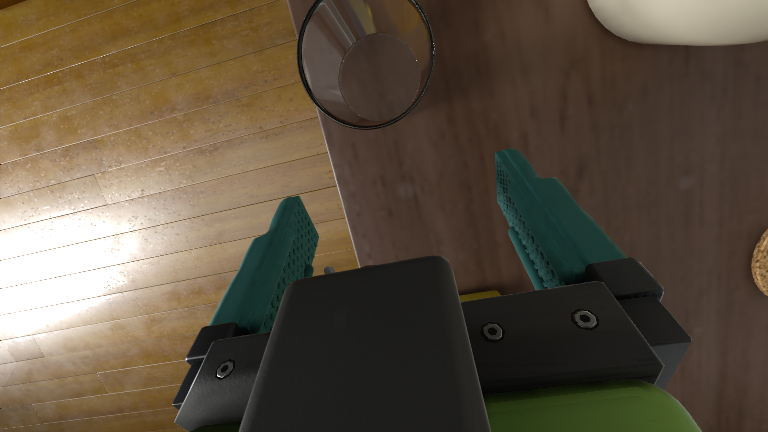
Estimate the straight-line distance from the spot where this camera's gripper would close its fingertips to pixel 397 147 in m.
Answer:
0.13

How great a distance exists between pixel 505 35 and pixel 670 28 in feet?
0.34

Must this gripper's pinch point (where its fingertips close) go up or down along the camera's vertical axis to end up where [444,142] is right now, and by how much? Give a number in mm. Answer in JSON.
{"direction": "up", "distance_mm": 55}

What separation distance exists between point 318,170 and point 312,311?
3.594 ft

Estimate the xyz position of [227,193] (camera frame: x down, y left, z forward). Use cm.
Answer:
(-8.3, 57.7, 116.5)

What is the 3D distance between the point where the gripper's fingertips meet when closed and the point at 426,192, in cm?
13.6

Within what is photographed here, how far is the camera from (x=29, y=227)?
128.2 cm

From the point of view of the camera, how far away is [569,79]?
25.5cm

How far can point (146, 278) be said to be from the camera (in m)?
1.30

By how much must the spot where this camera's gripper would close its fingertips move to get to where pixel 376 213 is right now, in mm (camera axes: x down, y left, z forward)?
(7, 14, 142)

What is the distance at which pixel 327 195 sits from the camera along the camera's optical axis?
113.2 cm

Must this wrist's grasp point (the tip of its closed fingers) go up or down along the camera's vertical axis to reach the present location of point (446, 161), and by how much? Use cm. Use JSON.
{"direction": "up", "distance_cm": 3.9}

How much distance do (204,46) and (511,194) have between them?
124.5cm

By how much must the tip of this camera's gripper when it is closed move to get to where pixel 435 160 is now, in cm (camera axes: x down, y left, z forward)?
(-4.0, -3.8, 12.4)

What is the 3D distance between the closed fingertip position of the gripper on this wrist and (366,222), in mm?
148

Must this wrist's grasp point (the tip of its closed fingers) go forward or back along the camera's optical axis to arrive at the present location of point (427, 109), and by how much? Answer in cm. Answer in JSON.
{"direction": "forward", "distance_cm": 11.3}

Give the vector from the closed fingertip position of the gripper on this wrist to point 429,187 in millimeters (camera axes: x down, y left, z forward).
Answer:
(-17, -34, 130)

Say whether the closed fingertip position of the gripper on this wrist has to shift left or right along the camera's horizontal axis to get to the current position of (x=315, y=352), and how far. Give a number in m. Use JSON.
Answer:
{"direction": "left", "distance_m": 0.017}

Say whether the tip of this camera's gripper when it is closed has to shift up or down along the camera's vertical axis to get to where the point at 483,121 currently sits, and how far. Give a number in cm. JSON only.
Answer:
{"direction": "up", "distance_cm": 7.1}

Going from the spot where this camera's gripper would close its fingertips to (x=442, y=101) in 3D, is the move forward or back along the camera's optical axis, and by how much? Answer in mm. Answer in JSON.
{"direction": "forward", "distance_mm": 110}
